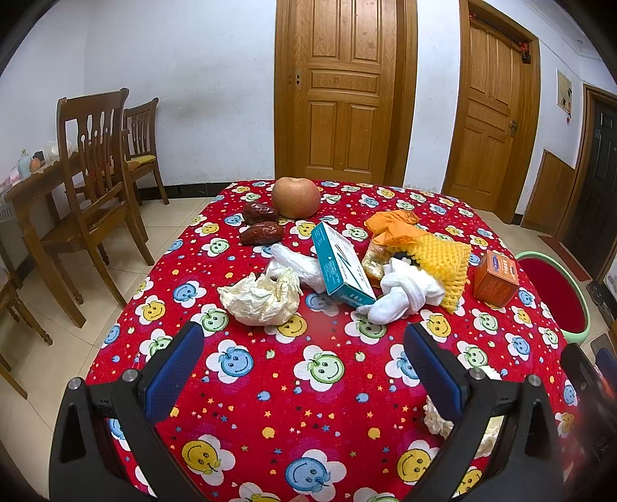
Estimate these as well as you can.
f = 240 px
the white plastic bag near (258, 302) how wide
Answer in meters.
Maybe 0.038 m.
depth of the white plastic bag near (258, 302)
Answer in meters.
Around 0.172 m.
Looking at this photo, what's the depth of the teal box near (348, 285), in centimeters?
The teal box near (348, 285) sits about 19.2 cm away.
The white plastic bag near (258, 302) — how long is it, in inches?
I make the white plastic bag near (258, 302) about 2.6 in.
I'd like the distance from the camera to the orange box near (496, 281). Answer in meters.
Looks like 0.203 m.
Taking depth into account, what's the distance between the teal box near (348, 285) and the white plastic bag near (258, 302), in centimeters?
Looks like 7.4 cm.
